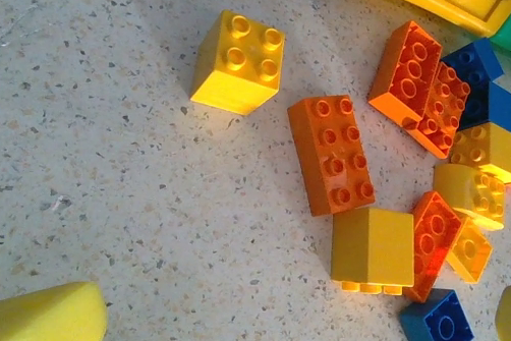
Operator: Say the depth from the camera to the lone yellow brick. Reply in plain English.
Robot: About 17.3 centimetres.
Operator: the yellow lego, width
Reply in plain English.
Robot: My estimate is 4.4 centimetres.
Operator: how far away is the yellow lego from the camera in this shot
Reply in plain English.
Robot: Maybe 19.9 centimetres.
